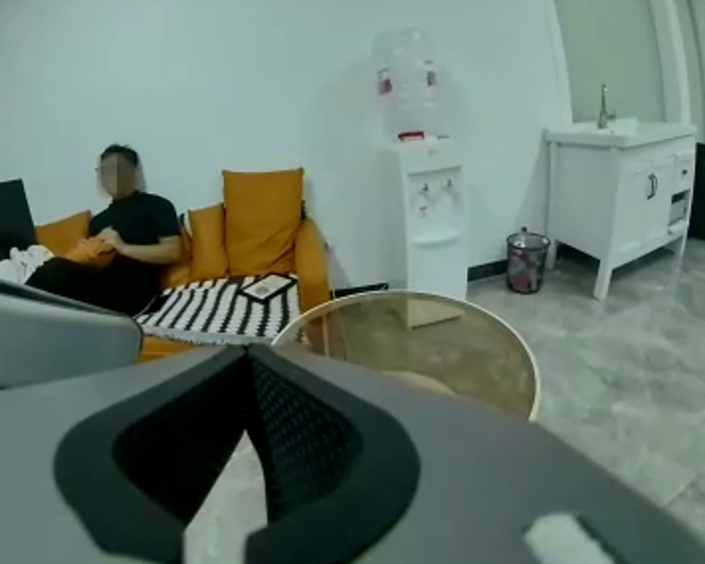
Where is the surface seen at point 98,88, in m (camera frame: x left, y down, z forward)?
(1.255, -0.954, 0.921)

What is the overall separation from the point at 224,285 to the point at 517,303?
1.40 metres

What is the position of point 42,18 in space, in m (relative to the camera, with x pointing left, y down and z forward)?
(1.639, -1.412, 0.613)

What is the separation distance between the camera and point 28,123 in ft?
2.87

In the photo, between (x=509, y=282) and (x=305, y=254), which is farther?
(x=509, y=282)

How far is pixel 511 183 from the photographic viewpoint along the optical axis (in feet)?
5.11

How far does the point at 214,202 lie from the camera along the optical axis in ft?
4.34

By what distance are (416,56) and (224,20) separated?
0.90 meters

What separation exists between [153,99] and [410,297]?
1428 mm

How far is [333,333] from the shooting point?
3.132ft

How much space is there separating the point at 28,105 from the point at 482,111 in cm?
256.2

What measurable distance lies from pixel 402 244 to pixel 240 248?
702mm

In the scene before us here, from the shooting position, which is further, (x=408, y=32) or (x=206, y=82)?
(x=206, y=82)

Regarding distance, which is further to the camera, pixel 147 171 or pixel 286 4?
pixel 147 171

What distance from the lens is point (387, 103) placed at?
1.14m

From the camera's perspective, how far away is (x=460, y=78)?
1277mm

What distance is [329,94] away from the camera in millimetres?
1203

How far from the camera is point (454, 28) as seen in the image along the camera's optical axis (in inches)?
45.86

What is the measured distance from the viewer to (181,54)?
0.96 meters

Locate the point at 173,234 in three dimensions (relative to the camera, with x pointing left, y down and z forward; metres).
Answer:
(0.791, -0.185, 1.167)

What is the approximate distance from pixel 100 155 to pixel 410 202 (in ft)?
5.18
